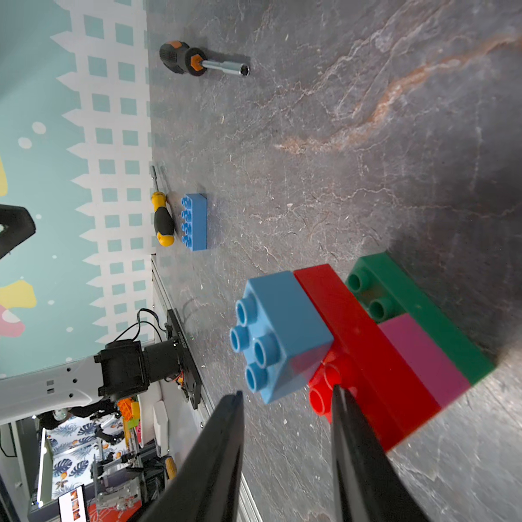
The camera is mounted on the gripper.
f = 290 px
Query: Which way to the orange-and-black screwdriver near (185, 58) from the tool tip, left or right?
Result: left
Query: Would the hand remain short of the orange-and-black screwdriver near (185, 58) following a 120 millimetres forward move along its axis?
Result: Yes.
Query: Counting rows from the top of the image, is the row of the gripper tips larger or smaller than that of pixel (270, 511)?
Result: Smaller.
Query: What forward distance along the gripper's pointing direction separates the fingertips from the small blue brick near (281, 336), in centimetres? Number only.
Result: 1.1
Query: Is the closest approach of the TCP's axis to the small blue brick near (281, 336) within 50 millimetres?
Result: Yes.
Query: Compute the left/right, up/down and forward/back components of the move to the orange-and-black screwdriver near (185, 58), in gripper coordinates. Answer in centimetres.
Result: left: 10.6, then up: 12.1, then forward: 29.8
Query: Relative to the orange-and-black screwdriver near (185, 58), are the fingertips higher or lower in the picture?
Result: Lower.
